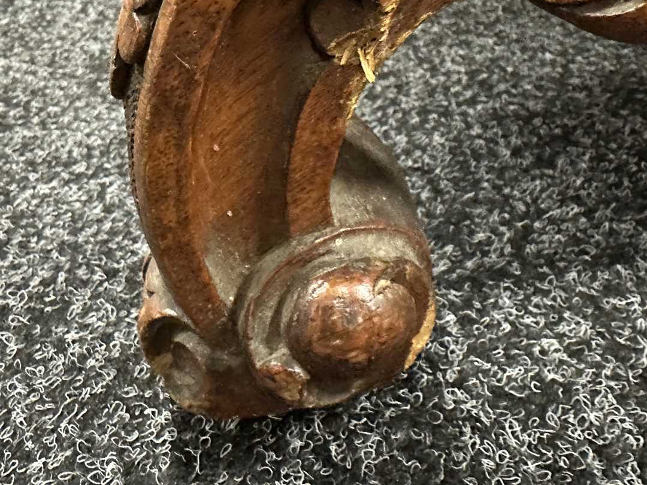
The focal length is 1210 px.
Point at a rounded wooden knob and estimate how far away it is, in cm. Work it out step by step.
Position in the image: (353, 325)
Endpoints: (286, 334), (419, 314)
Apparent span = √((419 - 286)² + (334 - 314)²) = 134 px
Physical span ≈ 4.5 cm
Distance from the camera = focal length × physical span / apparent span = 1210 × 4.5 / 134 = 40.6 cm
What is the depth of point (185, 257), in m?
0.410
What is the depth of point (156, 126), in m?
0.386
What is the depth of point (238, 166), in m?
0.410
